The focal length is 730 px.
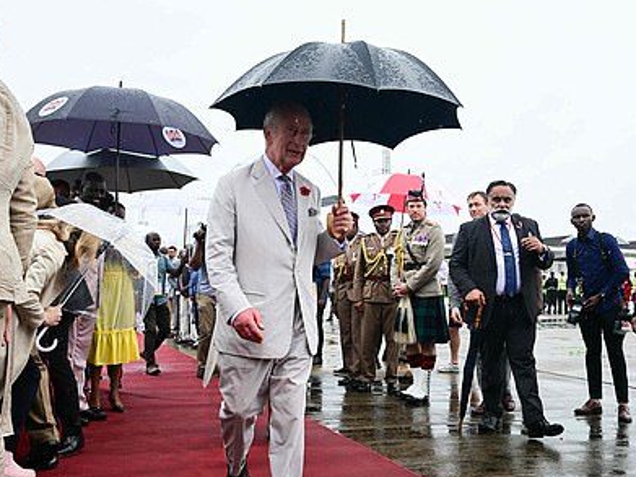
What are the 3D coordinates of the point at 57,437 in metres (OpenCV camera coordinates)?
(-1.54, 1.17, 4.25)

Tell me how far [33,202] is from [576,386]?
665 centimetres

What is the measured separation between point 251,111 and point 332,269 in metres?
5.64

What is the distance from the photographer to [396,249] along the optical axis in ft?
23.0

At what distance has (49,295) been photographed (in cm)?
397

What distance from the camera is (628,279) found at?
6062mm

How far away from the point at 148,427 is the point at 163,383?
2.28m

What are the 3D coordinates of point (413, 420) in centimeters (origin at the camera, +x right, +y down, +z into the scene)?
(76, 144, 576)

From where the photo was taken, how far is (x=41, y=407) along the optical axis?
4.11 metres

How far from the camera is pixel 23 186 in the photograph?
2681 millimetres

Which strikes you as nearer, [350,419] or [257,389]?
[257,389]

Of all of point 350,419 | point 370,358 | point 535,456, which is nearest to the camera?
point 535,456

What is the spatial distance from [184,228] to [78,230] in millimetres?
8213

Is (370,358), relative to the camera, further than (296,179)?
Yes

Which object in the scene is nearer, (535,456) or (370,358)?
(535,456)

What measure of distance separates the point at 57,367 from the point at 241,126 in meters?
1.85

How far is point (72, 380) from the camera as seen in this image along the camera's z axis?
14.7 feet

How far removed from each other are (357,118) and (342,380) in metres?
4.24

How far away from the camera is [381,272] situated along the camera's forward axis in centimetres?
710

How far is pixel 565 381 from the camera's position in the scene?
27.2ft

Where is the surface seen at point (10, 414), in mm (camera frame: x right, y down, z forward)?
(-1490, 851, 3485)

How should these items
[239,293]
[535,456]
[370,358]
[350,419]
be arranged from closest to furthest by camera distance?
1. [239,293]
2. [535,456]
3. [350,419]
4. [370,358]

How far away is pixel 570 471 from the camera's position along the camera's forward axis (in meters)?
4.32
